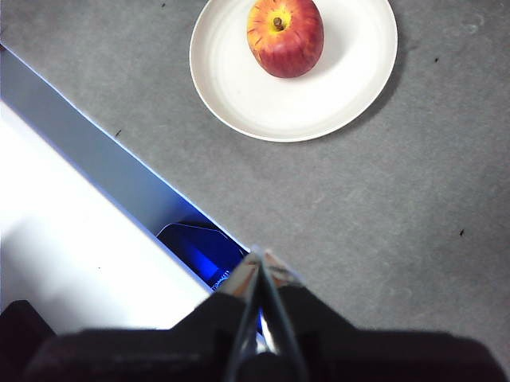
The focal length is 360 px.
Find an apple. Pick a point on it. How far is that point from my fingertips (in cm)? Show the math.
Where the fingertips would meet: pixel (261, 259), depth ≈ 13.4 cm
Apple: pixel (286, 36), depth ≈ 30.5 cm
Ahead = object depth − fingertip depth = 30.5 − 13.4 = 17.1 cm
Right of the fingertips ≈ 2.1 cm
Down from the fingertips ≈ -15.6 cm
Straight-line distance = √(ahead² + right² + down²) = √(17.1² + 2.1² + (-15.6)²) = 23.2 cm
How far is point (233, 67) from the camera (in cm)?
37.6
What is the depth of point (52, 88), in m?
0.42
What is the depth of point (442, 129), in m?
0.33
